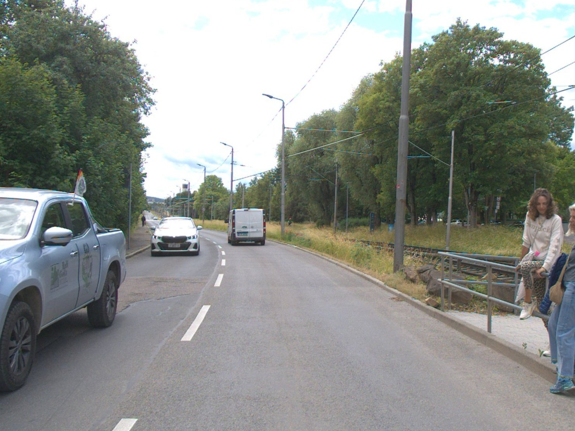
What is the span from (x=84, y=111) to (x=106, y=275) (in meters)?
18.7

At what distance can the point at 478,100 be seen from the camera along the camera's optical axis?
4309 centimetres

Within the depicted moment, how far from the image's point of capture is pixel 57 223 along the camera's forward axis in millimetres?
6965

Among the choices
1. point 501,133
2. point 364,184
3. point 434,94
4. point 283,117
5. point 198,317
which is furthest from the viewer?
point 364,184

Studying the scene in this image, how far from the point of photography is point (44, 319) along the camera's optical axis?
19.7ft

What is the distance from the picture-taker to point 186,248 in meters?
25.5

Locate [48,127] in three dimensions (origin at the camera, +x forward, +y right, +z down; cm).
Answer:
(2110, -794, -279)

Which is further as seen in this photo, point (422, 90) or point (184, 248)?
point (422, 90)

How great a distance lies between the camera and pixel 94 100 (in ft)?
85.5

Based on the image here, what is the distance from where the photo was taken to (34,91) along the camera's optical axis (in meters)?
20.8

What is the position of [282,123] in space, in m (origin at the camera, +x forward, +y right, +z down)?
(39.89, -0.30, -5.61)

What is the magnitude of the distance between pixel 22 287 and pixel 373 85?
56858 millimetres

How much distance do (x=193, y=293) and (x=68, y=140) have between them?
1212 centimetres

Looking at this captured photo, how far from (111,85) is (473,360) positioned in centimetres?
2110

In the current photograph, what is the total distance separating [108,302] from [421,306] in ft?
16.3

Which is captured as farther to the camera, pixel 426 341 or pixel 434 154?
pixel 434 154

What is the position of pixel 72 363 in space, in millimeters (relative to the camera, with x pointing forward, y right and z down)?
(6622, -2239, 1467)

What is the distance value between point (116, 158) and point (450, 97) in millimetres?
26140

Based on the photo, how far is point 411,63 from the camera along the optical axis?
14.5m

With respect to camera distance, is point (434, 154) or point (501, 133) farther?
point (434, 154)

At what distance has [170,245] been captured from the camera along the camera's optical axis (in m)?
25.4

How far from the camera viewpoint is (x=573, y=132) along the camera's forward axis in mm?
60318

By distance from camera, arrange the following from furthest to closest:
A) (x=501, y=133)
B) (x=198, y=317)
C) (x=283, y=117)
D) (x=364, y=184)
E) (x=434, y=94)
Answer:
(x=364, y=184) > (x=434, y=94) > (x=501, y=133) > (x=283, y=117) > (x=198, y=317)
